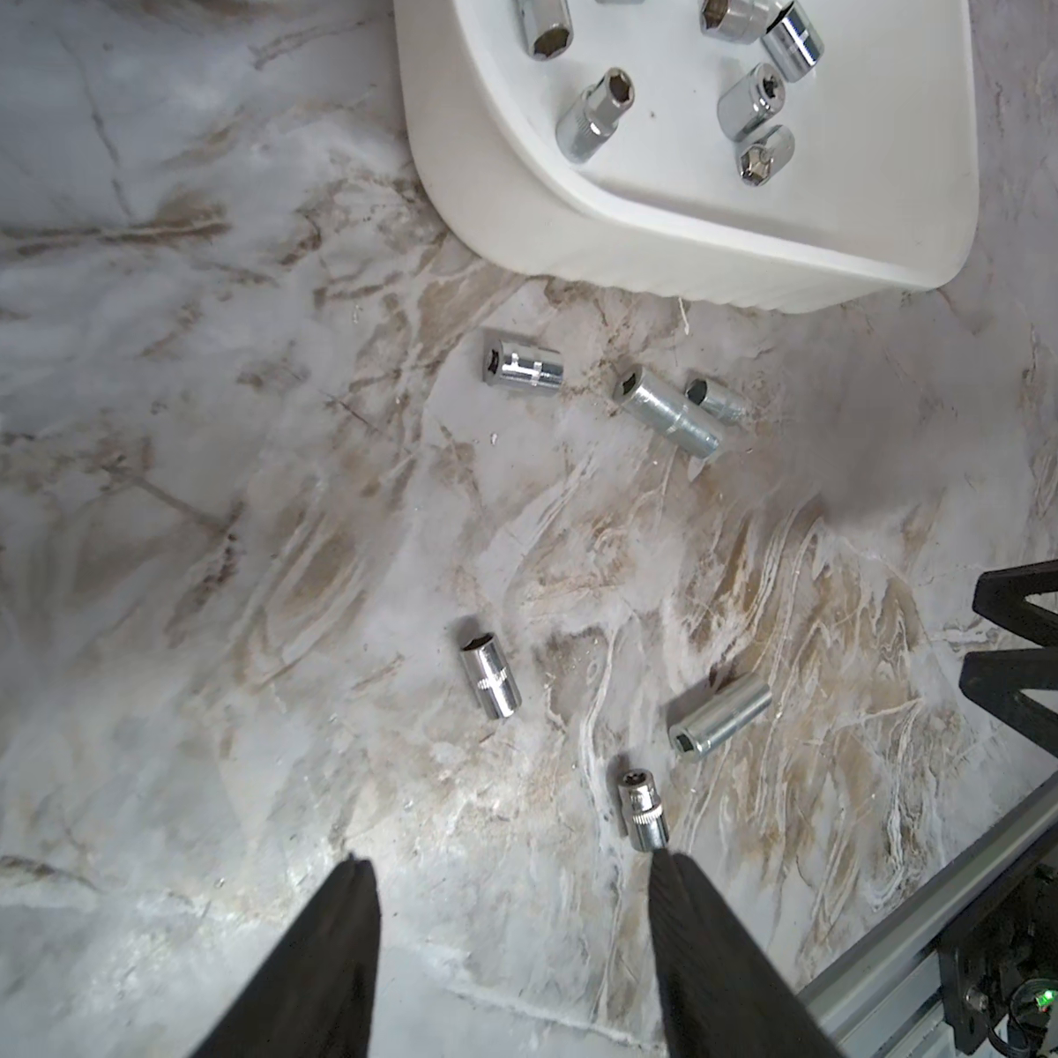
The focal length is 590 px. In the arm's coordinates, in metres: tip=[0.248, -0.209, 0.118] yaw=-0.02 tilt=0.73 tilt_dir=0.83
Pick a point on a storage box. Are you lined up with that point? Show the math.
Storage box: pixel (688, 249)
Where the gripper would land if lowered straight down: (349, 743)
Offset right in the image ≈ 0.080 m
Offset up in the image ≈ 0.138 m
Image right, in the arm's axes = (cos(yaw), sin(yaw)) = (cos(-0.02), sin(-0.02)) = (1.000, -0.020)
Image up, in the arm's axes = (-sin(yaw), cos(yaw)) = (0.020, 1.000)
Move = offset right × image right + offset up × image up = 0.080 × (1.000, -0.020) + 0.138 × (0.020, 1.000) = (0.083, 0.136) m
Target = tip + move = (0.248, -0.209) + (0.083, 0.136) = (0.331, -0.073) m
Length of the move = √(0.083² + 0.136²) = 0.159 m
Lined up (within 0.02 m)? 0.159 ≥ 0.02, so no
